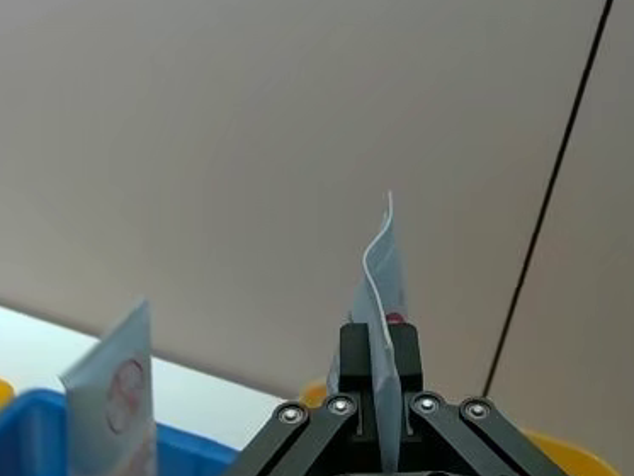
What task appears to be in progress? The gripper appears to be picking up or moving thin packets, possibly to sort them into containers.
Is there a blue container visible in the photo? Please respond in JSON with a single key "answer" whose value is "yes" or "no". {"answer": "yes"}
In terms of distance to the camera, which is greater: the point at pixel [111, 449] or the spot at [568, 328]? the spot at [568, 328]
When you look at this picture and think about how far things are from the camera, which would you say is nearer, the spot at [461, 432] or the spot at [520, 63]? the spot at [461, 432]
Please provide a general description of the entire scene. A black two-fingered gripper holds a thin, pale packet upright between its jaws. To the left, another pale packet with a reddish mark stands in front of a blue container, and parts of yellow objects are visible near the lower edge. Behind them are a white surface and a plain greyish-beige background crossed by a dark diagonal line.
